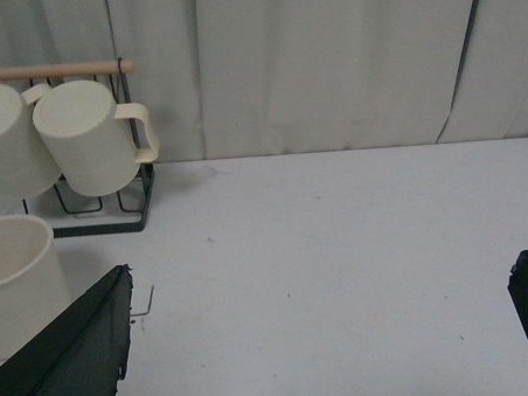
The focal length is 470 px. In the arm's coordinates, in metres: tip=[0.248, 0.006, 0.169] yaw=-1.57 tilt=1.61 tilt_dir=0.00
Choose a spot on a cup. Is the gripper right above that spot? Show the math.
Cup: at (13, 310)
Where the gripper would land: below the image
Offset right in the image ≈ -0.203 m
Offset up in the image ≈ 0.178 m
Image right, in the arm's axes = (cos(yaw), sin(yaw)) = (cos(-1.57), sin(-1.57)) = (0.001, -1.000)
Image up, in the arm's axes = (-sin(yaw), cos(yaw)) = (1.000, 0.001)
Move = offset right × image right + offset up × image up = -0.203 × (0.001, -1.000) + 0.178 × (1.000, 0.001) = (0.178, 0.203) m
Goal = tip + move = (0.248, 0.006) + (0.178, 0.203) = (0.426, 0.209) m
Length of the move = √(0.178² + 0.203²) = 0.270 m
Lined up (within 0.02 m)? 0.270 ≥ 0.02, so no
